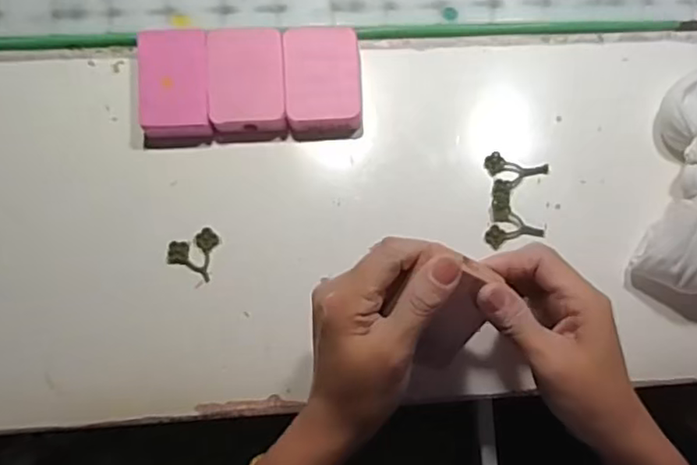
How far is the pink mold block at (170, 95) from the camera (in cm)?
42.1
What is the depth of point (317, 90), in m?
0.417
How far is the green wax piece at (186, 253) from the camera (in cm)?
41.4
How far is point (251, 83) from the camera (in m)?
0.412
